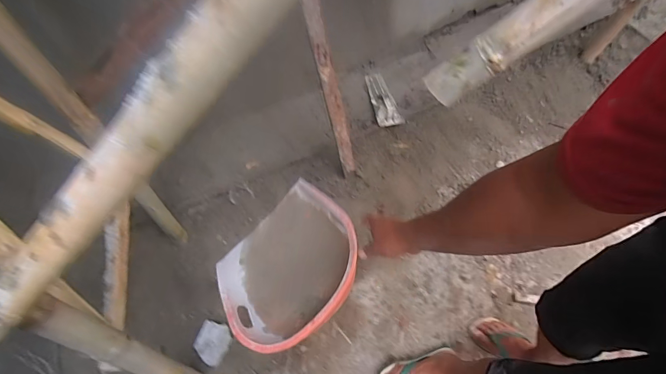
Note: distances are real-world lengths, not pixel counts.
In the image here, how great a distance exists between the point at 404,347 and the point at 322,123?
35.31 inches

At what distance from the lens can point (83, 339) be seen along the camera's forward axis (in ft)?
2.086

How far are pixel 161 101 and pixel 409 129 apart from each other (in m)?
1.262

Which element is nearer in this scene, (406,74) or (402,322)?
(402,322)

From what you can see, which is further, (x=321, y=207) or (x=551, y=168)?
(x=321, y=207)

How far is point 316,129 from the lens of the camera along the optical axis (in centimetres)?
145.6

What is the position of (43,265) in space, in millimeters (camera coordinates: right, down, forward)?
(-327, 89, 386)

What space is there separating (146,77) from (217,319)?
1.092 meters

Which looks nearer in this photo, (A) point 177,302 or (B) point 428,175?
(A) point 177,302

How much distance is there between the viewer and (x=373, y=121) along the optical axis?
1456 mm

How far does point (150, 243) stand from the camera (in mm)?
1272

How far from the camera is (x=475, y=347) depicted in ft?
3.601

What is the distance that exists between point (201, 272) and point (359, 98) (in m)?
0.946

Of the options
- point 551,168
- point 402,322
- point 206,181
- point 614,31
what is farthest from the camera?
point 614,31

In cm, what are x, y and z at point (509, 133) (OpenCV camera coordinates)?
(74.1, -22.5, 147.4)

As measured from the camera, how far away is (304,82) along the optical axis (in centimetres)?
143.6

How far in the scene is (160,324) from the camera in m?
1.136

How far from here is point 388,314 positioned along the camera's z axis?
1.155 meters

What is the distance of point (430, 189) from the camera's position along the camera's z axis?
1.371 m

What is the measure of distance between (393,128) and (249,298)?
0.871 m

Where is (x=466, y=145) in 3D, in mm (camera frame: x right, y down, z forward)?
(546, -172, 1437)

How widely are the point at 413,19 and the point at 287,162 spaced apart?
829 mm

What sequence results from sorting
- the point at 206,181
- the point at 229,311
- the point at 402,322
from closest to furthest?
the point at 229,311
the point at 402,322
the point at 206,181
